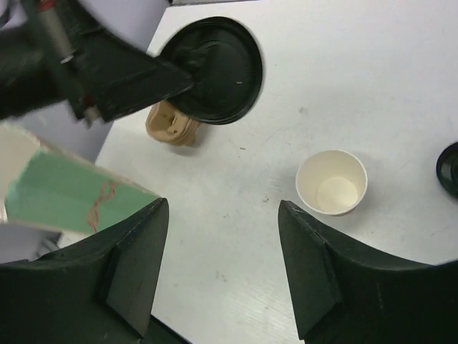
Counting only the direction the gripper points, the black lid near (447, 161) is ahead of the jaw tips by 7 inches.
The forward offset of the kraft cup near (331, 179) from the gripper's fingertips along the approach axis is 8 inches.
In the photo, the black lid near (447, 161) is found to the right of the gripper.
